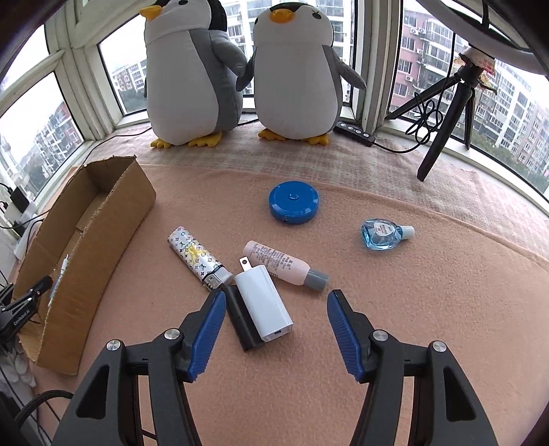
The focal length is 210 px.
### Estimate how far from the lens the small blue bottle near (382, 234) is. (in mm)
170 millimeters.

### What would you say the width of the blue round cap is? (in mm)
48 millimeters.

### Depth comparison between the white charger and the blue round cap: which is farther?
The blue round cap.

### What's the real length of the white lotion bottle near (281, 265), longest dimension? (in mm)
70 millimeters.

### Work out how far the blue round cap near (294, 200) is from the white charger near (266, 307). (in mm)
112 millimeters.

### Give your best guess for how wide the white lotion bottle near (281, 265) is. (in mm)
19 millimeters.

